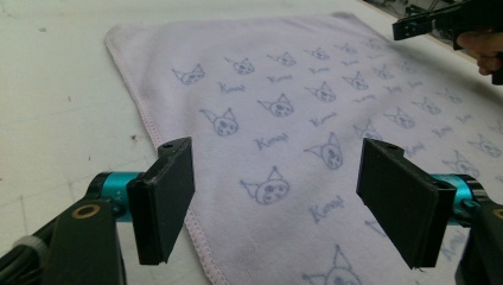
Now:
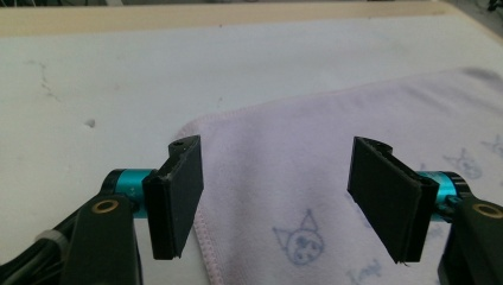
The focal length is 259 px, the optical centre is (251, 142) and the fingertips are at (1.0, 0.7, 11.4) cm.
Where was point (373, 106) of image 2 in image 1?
[256, 27]
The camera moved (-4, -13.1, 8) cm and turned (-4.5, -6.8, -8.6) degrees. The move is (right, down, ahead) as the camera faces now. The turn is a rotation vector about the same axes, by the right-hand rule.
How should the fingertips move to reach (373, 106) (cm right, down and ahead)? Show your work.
In image 1: (256, 27)
Lens distortion: small
Corrected for the turn = (256, 27) rotated by (4.5, 6.8, 8.6) degrees = (307, 5)
Shift in y = 5 - 106 = -101 px
Pixels from centre = 5 - 142 = -137 px
Depth = (focal length * move down - pixels from centre * move ahead) / shift = (259 * (-13.1) - (-137) * 8) / (-101) = (-3392.9 - (-1096)) / (-101) = -2296.9 / (-101) = 22.7 cm
Right of the camera = (x - centre x) * depth / focal length = (373 - 251) * 22.7 / 259 = 10.7 cm
Down from the camera = (y - centre y) * depth / focal length = (106 - 142) * 22.7 / 259 = -3.2 cm
Offset = (right, down, depth) - fingertips = (10.7, -3.2, 22.7) - (1.0, 0.7, 11.4) = (9.7, -3.9, 11.3) cm
Would the fingertips close on that exact spot? no
